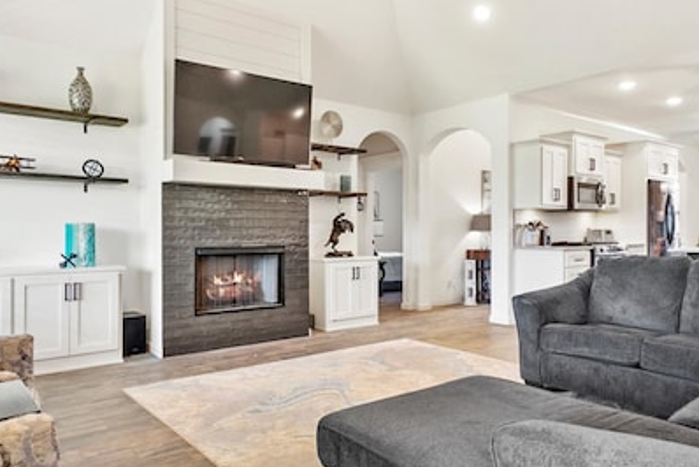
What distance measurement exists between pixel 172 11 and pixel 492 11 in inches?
122

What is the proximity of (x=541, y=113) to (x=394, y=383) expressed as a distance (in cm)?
467

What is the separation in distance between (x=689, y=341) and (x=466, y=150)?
571 centimetres

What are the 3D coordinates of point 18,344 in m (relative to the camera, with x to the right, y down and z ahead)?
(-1.48, 0.50, 2.41)

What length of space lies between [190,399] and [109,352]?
1.40 m

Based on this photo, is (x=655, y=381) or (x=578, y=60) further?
(x=578, y=60)

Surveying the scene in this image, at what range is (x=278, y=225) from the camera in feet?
18.2

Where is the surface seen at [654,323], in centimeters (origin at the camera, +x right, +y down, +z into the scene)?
(196, 58, 351)

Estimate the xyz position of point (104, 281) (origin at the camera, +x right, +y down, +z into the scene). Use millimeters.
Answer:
(-2075, 405, 4547)

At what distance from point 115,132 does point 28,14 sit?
1.19m

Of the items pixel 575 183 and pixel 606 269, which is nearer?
pixel 606 269

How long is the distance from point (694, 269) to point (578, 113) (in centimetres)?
457

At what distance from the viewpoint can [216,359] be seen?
15.5 ft

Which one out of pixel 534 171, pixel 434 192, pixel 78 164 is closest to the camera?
pixel 78 164

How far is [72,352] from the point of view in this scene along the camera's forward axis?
438 centimetres

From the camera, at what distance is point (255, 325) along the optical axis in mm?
5368

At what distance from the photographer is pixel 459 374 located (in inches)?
164

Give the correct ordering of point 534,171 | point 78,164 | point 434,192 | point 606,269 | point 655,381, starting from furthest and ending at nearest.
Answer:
point 434,192, point 534,171, point 78,164, point 606,269, point 655,381

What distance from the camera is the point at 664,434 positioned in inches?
61.5

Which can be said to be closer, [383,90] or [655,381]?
[655,381]

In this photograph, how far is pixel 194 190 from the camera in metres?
4.96

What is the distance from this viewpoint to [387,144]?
8530 millimetres

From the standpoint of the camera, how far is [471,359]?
4.64 metres
